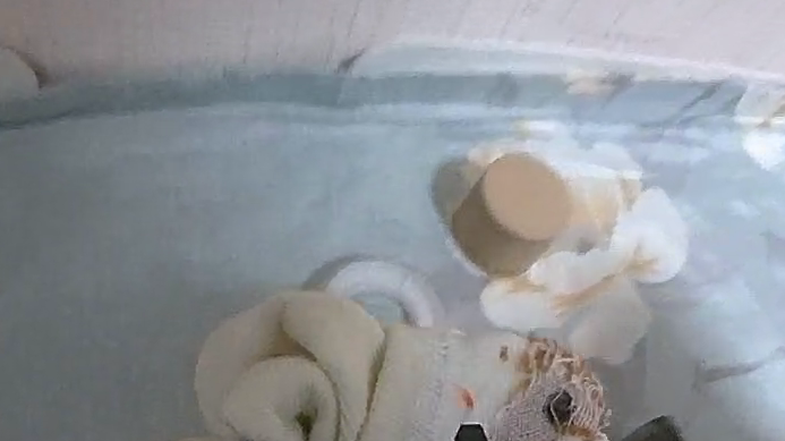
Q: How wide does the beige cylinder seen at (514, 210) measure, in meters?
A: About 0.032 m across.
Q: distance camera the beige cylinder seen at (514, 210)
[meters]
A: It's roughly 0.228 m from the lens.
